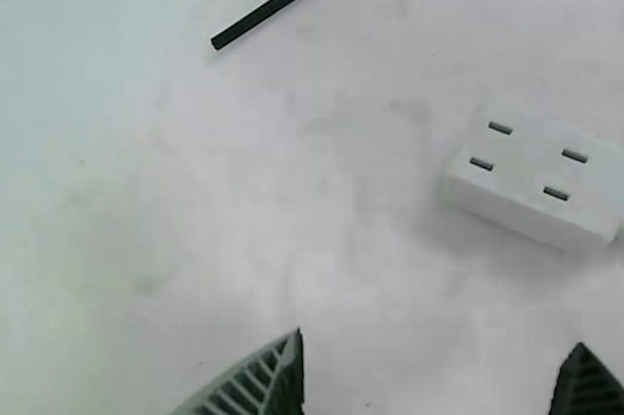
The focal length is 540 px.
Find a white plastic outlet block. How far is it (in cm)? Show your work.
Location: (533, 174)
Edges: (520, 232), (564, 125)
Span in the image = √((564 − 520)² + (232 − 125)²) = 116 px
Actual span ≈ 3.4 cm
Depth = focal length × actual span / span in the image = 540 × 3.4 / 116 = 15.8 cm
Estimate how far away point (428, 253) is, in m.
0.169
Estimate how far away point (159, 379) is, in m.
0.181
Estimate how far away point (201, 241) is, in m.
0.190
